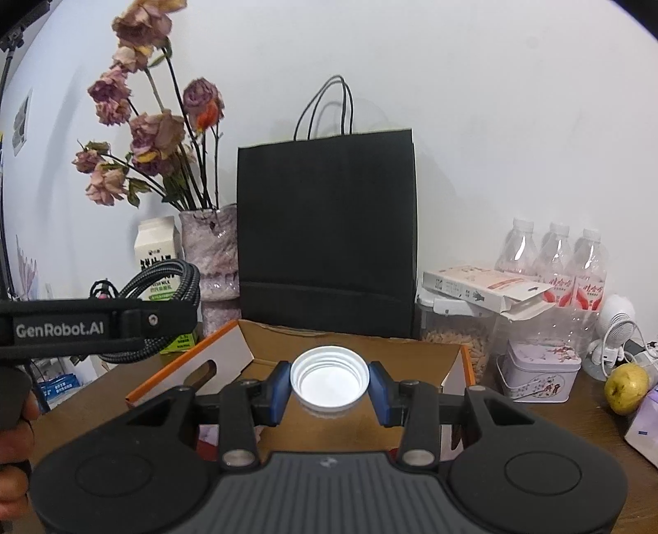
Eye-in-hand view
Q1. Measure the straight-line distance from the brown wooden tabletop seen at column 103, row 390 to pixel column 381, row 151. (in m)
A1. They're about 0.519 metres apart.

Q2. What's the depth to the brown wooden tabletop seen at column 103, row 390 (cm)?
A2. It's about 36.3 centimetres away.

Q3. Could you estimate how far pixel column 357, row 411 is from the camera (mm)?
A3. It's about 349 millimetres away.

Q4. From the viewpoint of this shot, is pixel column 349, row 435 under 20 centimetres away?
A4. No

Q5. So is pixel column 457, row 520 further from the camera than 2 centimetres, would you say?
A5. Yes

